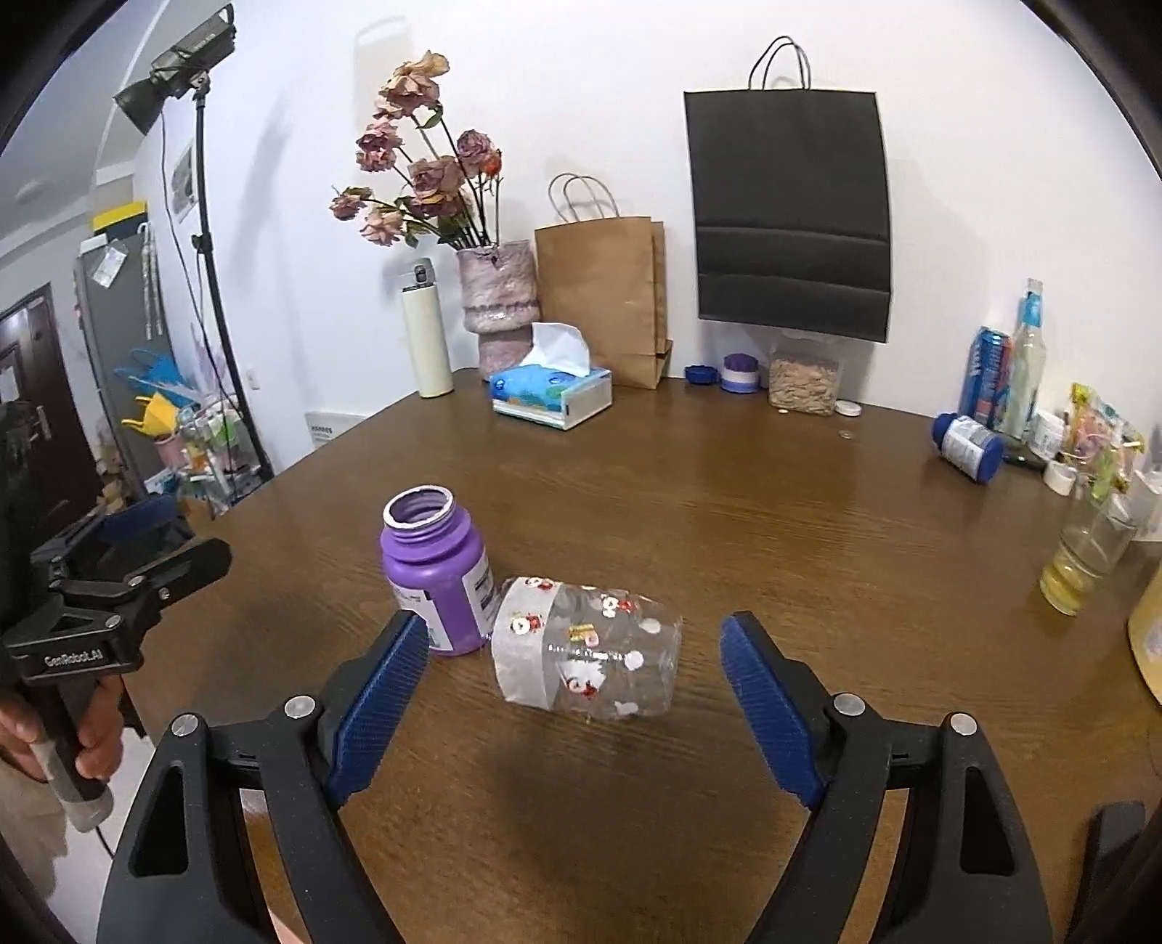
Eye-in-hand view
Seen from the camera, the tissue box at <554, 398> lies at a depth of 0.535 metres.
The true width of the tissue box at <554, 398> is 0.072 metres.
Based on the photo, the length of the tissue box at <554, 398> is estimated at 0.166 metres.
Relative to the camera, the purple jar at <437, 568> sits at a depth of 0.236 metres.
